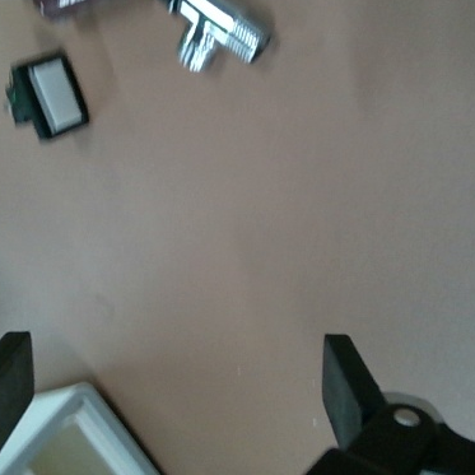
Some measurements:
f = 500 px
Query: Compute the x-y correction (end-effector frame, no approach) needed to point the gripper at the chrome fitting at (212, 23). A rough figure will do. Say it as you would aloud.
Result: zero inches to the right / five inches up
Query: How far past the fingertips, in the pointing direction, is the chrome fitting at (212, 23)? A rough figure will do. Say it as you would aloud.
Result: three inches
